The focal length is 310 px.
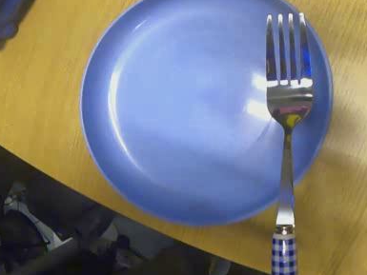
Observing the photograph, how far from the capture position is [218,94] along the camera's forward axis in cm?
24.7

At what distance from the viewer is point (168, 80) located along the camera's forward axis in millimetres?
261

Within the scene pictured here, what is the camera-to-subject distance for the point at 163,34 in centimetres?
25.9

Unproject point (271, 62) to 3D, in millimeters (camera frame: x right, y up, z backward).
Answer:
(49, 52, -175)

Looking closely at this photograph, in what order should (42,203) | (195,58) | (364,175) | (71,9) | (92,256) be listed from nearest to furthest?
1. (364,175)
2. (195,58)
3. (71,9)
4. (42,203)
5. (92,256)

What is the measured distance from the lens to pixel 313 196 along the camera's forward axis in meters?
0.229

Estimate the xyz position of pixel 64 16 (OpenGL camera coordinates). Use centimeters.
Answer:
(-14.7, 15.5, -31.4)

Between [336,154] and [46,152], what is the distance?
295 mm

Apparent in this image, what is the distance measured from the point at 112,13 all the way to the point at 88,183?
0.192m

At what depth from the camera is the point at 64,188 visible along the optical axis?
0.754m

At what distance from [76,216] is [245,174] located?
654mm

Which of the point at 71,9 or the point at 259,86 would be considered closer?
the point at 259,86

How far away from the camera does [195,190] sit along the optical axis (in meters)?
0.255

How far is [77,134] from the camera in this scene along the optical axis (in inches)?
12.14

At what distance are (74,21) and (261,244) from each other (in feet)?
1.055

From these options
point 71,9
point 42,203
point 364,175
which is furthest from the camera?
point 42,203

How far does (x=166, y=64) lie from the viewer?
0.260 meters

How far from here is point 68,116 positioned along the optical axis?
0.311 m

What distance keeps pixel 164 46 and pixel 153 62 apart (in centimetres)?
1.7

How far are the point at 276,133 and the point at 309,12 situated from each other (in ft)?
0.396

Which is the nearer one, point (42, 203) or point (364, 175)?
point (364, 175)

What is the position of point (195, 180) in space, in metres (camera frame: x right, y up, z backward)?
(0.009, -0.040, -0.256)

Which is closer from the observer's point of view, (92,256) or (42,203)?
(42,203)
